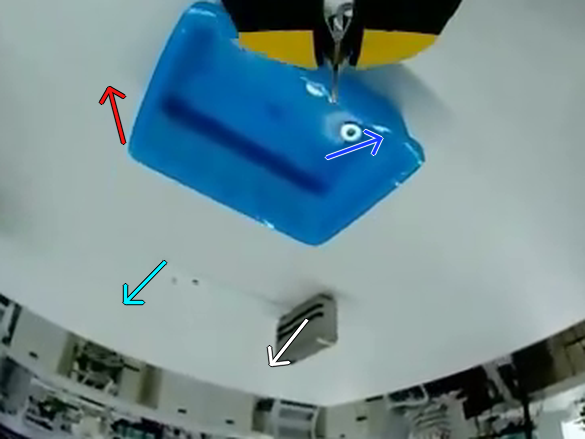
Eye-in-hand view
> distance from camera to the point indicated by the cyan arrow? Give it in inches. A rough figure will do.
21 inches
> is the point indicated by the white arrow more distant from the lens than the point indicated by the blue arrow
Yes
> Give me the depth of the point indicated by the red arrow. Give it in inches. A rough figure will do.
9 inches
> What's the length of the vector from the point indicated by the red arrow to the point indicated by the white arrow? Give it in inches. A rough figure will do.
25 inches
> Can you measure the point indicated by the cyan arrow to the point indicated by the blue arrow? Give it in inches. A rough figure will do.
20 inches
